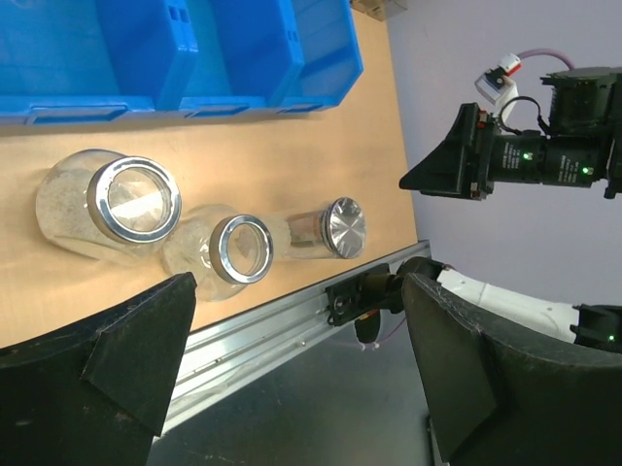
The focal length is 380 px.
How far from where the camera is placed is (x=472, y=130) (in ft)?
1.365

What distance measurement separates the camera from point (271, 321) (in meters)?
0.530

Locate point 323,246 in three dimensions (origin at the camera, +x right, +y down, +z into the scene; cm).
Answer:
(1.0, 0.8, 40.3)

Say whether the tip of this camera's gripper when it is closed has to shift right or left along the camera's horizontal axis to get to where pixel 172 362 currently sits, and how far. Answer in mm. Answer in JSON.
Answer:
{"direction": "left", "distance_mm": 41}

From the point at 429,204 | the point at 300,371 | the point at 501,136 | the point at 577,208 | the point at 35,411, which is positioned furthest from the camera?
the point at 429,204

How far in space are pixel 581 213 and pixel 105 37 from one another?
813 millimetres

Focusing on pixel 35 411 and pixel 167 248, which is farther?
pixel 167 248

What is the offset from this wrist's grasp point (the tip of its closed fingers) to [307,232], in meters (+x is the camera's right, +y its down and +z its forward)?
(-0.001, -0.023, 0.269)

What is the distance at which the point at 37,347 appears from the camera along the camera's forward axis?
79 mm

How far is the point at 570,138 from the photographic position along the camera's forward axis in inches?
15.66

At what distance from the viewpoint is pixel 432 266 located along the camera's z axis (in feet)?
1.991

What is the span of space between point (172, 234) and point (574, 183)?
1.437 feet

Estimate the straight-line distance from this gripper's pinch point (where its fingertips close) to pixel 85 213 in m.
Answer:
0.208

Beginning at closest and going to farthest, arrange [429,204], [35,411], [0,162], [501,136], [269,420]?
[35,411] < [0,162] < [501,136] < [269,420] < [429,204]

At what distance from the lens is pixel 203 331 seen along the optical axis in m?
0.448

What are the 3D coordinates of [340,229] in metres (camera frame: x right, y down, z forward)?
(0.029, -0.010, 0.408)

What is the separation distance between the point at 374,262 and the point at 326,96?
0.333 meters

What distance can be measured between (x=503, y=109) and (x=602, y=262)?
46.4 centimetres

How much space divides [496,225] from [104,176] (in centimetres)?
76.7

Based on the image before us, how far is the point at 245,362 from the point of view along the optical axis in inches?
19.34

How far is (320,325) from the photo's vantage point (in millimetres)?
609

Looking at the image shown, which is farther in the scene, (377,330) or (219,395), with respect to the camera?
(377,330)

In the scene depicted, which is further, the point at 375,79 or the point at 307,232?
the point at 375,79

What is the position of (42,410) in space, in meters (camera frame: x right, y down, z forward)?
(-0.048, 0.031, 0.067)

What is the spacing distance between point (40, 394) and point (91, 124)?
0.365 metres

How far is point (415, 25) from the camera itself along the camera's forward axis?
33.15 inches

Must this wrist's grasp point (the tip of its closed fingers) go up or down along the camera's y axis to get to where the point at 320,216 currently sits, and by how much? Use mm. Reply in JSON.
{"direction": "up", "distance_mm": 40}
